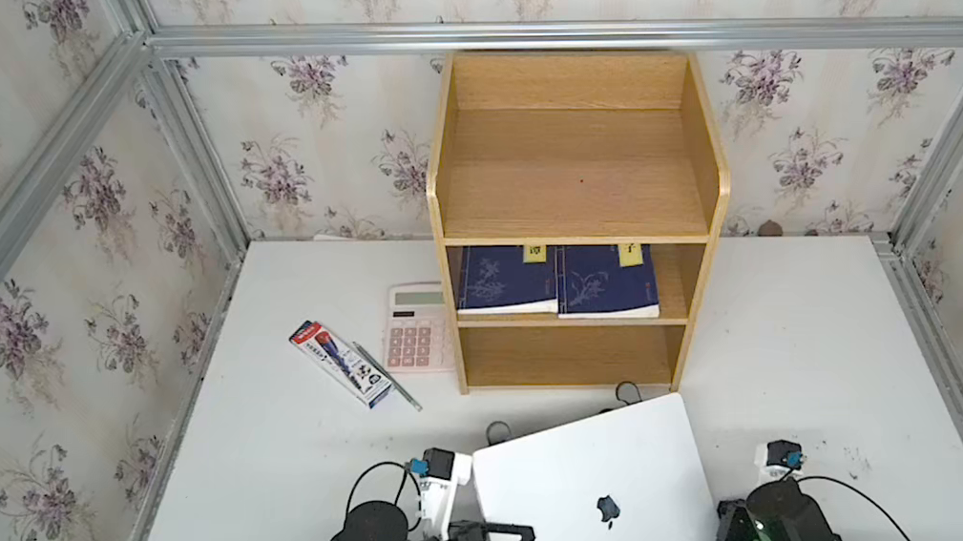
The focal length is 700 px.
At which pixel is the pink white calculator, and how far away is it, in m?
(417, 328), 1.081 m
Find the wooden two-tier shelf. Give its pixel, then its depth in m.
(576, 212), 0.802 m
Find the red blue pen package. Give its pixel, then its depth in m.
(355, 375), 1.030 m
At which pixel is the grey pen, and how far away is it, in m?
(360, 349), 1.075 m
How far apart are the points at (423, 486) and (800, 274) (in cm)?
77.3
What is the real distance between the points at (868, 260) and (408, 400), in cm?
81.9
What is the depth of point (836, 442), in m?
0.985
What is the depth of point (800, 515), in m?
0.663
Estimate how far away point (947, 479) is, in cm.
95.5
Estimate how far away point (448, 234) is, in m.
0.783
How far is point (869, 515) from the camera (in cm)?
77.7
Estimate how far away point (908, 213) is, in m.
1.227
